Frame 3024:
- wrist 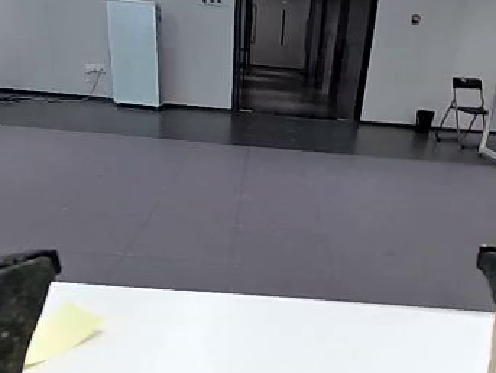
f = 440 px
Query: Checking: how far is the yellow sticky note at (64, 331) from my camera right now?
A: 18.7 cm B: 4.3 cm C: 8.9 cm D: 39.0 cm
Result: D
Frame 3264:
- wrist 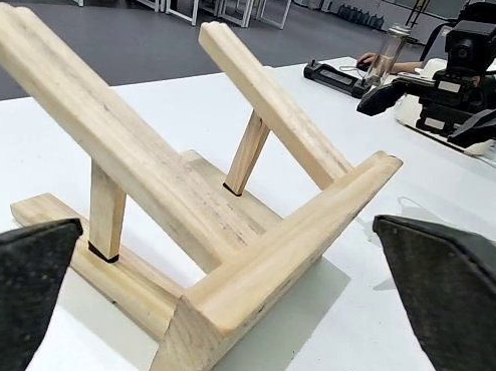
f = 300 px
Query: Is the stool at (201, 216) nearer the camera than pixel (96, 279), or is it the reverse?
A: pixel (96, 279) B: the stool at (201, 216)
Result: B
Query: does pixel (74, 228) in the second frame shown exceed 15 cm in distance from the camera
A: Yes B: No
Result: B
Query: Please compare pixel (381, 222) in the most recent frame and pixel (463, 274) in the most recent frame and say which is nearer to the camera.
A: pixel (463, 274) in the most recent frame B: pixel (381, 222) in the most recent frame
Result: A
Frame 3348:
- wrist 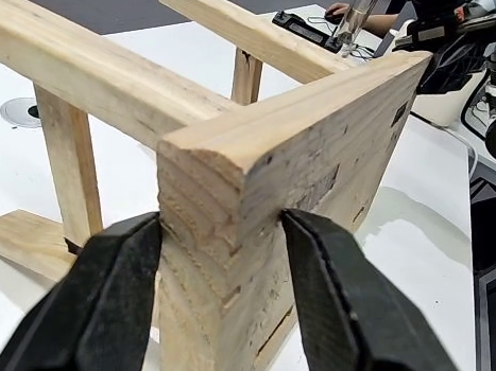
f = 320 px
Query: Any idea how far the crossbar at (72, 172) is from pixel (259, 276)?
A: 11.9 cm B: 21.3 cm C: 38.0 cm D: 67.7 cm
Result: A
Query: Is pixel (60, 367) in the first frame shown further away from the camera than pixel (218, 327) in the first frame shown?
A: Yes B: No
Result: B
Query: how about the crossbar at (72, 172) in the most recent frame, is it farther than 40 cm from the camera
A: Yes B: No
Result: B
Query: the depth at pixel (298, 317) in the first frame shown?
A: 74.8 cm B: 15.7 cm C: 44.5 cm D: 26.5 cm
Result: C
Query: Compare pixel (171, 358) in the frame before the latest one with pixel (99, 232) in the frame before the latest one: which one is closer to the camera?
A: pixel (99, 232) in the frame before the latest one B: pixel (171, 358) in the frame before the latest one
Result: B
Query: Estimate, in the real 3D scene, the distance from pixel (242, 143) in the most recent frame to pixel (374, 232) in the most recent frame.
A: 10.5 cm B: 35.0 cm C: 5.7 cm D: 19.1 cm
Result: B
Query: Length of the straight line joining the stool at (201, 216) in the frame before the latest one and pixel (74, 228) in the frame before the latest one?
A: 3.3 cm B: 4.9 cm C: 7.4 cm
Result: C
